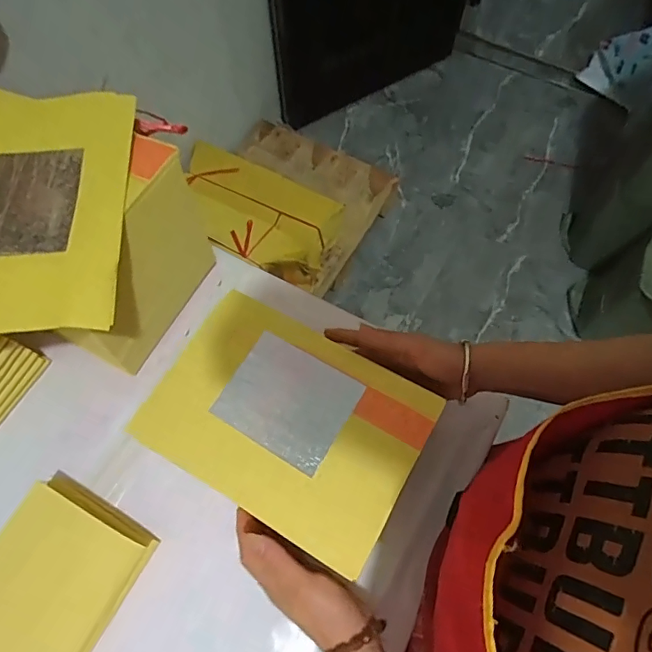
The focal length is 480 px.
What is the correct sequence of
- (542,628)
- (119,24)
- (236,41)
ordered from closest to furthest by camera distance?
1. (542,628)
2. (119,24)
3. (236,41)

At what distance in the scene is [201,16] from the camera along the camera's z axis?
119.3 centimetres

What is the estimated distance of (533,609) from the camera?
215 mm

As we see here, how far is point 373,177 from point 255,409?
1.36 meters

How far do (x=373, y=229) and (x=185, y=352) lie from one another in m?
1.27

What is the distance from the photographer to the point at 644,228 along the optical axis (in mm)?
1537

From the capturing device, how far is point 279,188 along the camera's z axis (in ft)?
4.61

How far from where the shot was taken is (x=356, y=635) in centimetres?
33.8

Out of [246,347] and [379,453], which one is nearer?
[379,453]

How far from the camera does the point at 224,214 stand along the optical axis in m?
1.12

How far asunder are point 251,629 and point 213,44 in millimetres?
1315

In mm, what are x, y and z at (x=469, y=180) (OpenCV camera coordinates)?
(530, -538, 1760)

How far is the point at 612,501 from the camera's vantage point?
21.3cm

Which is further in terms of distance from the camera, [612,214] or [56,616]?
[612,214]

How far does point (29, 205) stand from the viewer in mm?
388

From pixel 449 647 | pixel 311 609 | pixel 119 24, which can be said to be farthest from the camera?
pixel 119 24

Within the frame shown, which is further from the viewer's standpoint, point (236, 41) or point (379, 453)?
point (236, 41)

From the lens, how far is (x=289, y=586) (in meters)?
0.35

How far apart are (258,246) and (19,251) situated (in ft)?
2.57

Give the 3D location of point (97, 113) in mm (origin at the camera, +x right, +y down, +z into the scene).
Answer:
(-203, -188, 424)

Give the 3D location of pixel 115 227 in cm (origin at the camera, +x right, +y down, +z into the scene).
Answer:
(-16.7, -7.8, 37.8)

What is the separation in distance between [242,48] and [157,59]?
0.785 feet

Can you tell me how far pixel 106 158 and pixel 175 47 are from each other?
3.385ft
